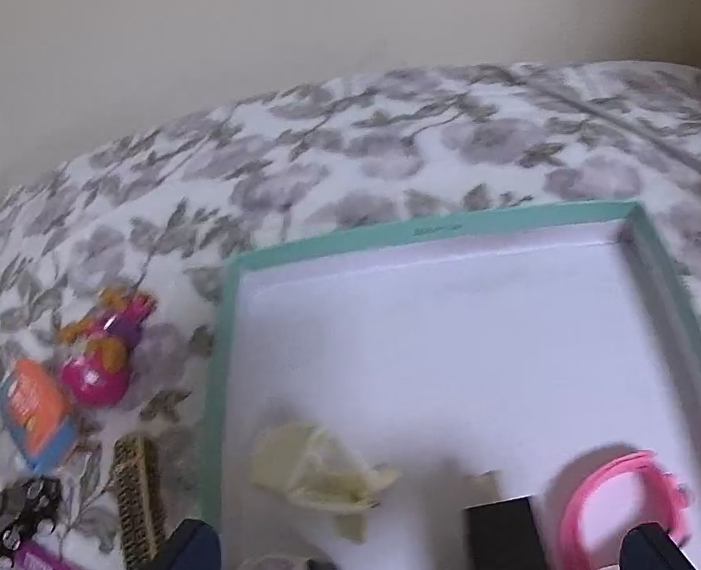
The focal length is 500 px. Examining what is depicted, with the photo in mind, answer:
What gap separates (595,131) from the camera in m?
0.325

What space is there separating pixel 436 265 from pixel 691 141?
240 millimetres

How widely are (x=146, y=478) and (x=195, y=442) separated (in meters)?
0.033

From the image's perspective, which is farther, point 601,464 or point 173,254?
point 173,254

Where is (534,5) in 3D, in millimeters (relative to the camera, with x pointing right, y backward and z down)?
(156, -387, -271)

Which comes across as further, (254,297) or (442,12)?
(442,12)

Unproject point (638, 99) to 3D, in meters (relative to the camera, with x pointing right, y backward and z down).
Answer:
(0.234, -0.350, -0.171)

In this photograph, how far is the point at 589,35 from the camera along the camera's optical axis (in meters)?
0.400

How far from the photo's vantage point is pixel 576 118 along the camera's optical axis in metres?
0.339

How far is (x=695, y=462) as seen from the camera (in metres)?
0.172

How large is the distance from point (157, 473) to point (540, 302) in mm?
220

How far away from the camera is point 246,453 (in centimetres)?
22.7

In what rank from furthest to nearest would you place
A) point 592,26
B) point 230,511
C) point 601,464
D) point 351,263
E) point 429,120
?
point 592,26 > point 429,120 > point 351,263 > point 230,511 > point 601,464

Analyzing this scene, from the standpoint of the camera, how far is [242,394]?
24.5cm

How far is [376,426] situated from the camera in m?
0.221

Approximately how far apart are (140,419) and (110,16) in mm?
395

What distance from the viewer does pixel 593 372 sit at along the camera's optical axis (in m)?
0.212

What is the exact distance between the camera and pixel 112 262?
0.347 m

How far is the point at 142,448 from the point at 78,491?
0.204 ft

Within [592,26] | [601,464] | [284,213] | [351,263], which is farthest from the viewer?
[592,26]

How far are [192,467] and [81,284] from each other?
0.194 metres

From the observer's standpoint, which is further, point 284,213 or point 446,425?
point 284,213

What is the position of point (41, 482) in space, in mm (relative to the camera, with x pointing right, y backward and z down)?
(-186, -232, 102)
